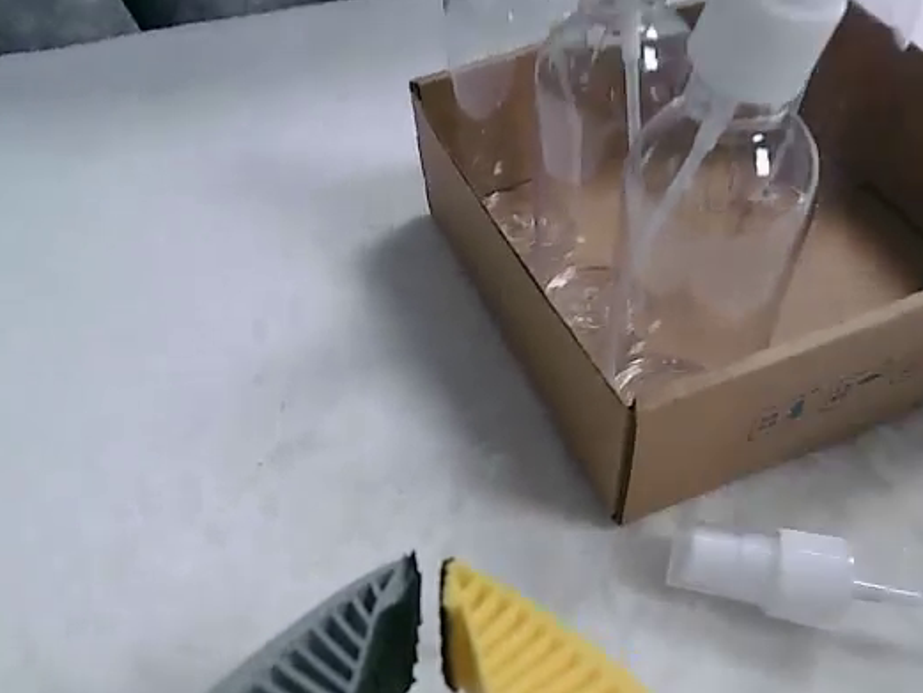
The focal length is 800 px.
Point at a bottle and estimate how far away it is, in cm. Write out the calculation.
Location: (720, 174)
Opposite edges: (626, 175), (811, 205)
Size in the image = sqrt((811 - 626)**2 + (205 - 175)**2) = 187 px
Actual size ~ 3.9 cm
Distance = focal length * actual size / size in the image = 800 * 3.9 / 187 = 16.7 cm
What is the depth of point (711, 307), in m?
0.190
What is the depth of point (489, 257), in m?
0.244
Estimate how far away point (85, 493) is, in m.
0.236
